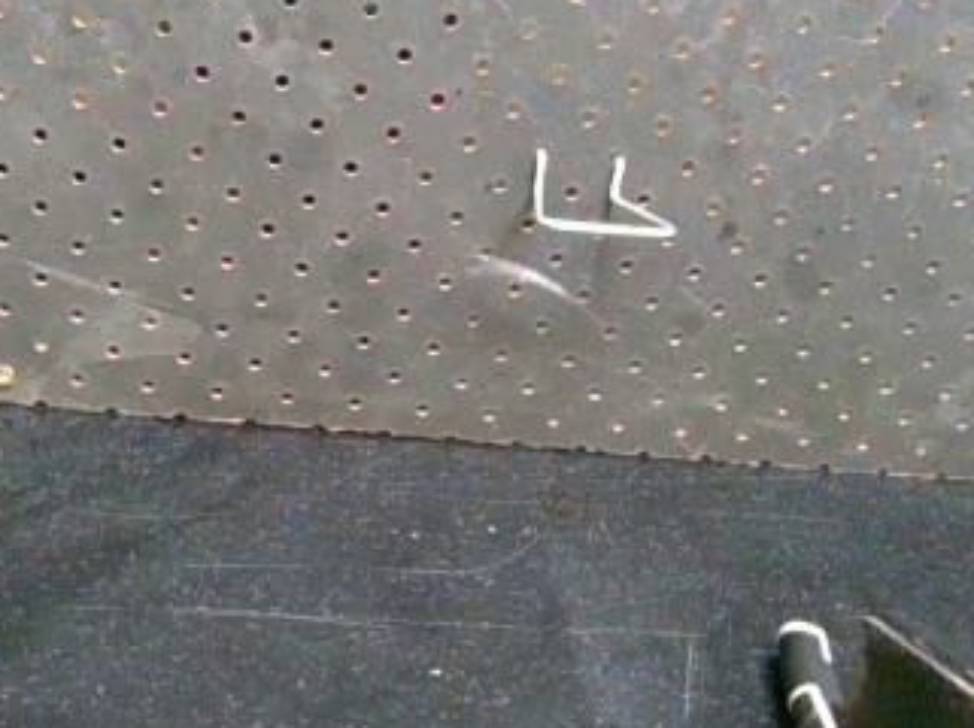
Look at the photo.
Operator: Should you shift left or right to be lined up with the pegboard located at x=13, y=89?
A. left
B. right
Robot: A
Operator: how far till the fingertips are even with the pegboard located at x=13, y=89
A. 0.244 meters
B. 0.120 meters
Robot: A
